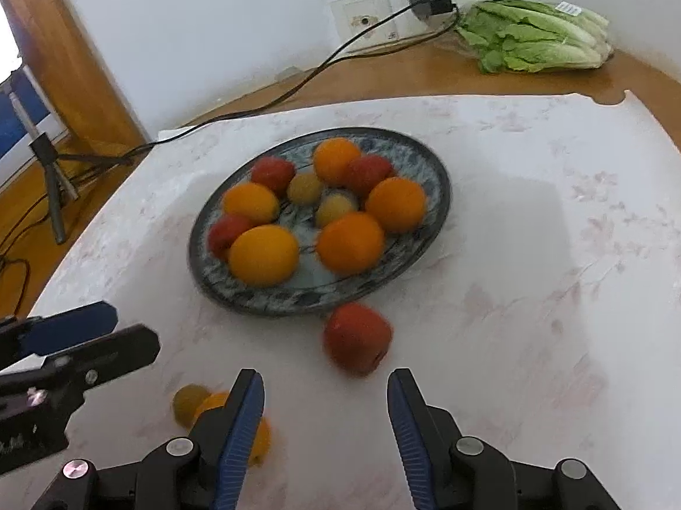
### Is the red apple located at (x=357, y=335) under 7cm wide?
Yes.

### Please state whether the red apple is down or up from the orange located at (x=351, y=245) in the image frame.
down

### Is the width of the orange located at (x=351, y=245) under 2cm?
No.

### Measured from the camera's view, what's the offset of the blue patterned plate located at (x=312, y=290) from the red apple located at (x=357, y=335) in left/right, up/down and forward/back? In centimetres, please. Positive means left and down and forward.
[+2.1, -1.8, +4.7]

